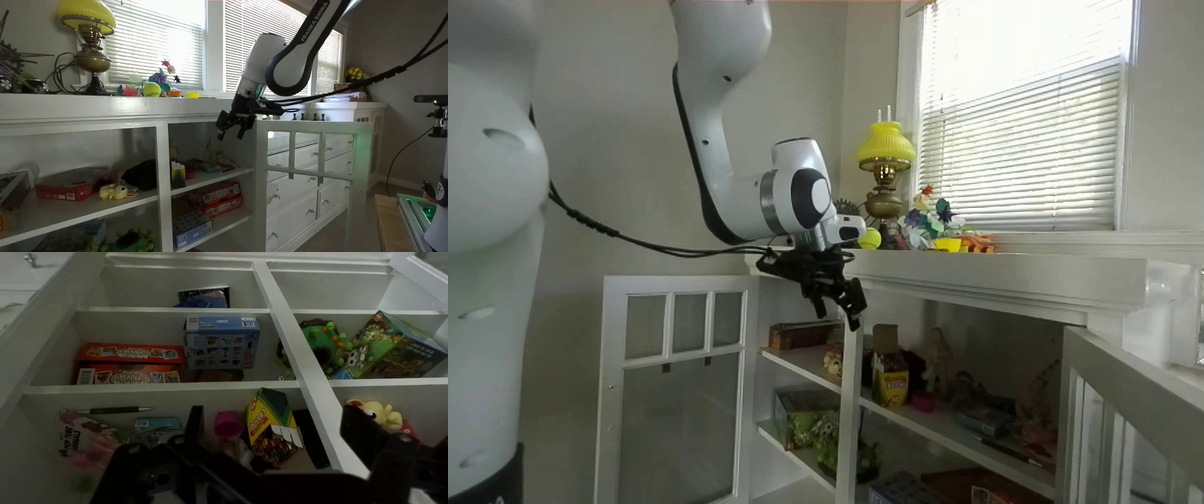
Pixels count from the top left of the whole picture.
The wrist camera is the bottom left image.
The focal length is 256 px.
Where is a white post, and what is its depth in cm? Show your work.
Pixel: (299, 349)
Opposite edges: (295, 375), (319, 365)
Size in pixels = √((319 − 295)² + (375 − 365)²) = 26 px
Actual size ≈ 5.1 cm
Depth = focal length × actual size / size in pixels = 256 × 5.1 / 26 = 50.2 cm
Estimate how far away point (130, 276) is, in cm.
88.2
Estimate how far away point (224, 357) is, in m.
0.70
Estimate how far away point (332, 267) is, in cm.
89.3
